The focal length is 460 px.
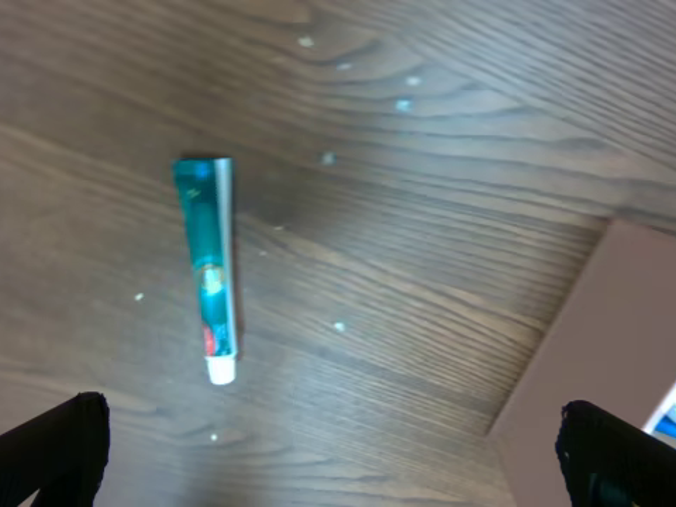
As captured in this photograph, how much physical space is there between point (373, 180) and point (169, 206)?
0.419 ft

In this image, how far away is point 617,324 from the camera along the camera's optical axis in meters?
0.248

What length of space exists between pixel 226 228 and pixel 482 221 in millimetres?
162

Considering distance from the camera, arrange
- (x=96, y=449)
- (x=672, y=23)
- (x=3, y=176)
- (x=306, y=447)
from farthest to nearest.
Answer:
(x=306, y=447) → (x=3, y=176) → (x=672, y=23) → (x=96, y=449)

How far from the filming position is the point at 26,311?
308 millimetres

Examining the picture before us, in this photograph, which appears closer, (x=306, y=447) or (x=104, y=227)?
(x=104, y=227)

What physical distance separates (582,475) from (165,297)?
0.273 metres

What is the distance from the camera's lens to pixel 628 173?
283 mm

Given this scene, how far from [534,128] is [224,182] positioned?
0.620ft

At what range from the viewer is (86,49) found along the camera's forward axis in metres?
0.254

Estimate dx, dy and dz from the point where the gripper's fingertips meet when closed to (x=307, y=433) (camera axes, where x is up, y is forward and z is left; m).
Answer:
(-0.102, 0.249, 0.022)

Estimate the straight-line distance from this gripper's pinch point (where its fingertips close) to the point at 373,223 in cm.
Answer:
20.5

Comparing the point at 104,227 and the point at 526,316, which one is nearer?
the point at 104,227

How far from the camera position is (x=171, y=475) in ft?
1.170

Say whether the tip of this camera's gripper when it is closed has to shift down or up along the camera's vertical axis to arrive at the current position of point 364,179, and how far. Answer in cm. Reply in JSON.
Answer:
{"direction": "up", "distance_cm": 7.9}

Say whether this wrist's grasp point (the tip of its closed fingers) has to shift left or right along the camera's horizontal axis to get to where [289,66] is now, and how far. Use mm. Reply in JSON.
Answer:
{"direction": "left", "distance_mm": 27}

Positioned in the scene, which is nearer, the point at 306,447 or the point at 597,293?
the point at 597,293

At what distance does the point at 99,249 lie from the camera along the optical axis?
0.962 feet

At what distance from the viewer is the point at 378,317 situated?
0.313 metres

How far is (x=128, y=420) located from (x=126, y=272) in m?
0.120

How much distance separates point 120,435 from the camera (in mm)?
343

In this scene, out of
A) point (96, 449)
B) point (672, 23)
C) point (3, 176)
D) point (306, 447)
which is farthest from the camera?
point (306, 447)

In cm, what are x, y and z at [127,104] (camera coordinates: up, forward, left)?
(8.6, 26.5, 12.2)

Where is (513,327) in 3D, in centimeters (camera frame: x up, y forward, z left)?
(-5.2, 31.8, -12.2)

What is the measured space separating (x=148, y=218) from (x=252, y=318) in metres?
0.093

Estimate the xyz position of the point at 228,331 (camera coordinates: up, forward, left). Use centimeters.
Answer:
(-5.1, 29.9, 7.1)

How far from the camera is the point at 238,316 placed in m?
0.311
